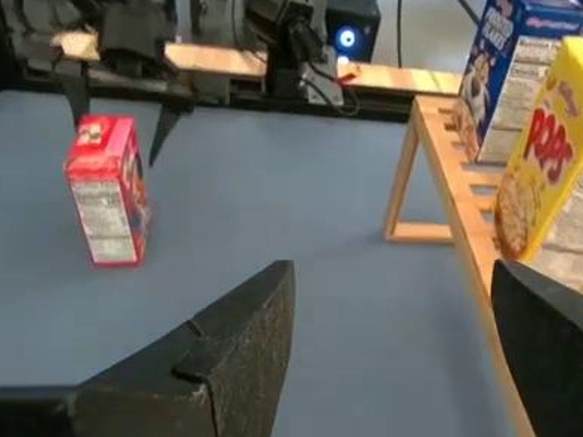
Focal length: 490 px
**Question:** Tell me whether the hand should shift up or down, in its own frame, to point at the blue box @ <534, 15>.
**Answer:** Up

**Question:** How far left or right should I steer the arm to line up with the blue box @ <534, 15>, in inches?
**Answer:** Right 3.8 inches

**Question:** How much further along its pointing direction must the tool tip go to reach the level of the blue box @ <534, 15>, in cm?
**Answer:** Approximately 22.3 centimetres

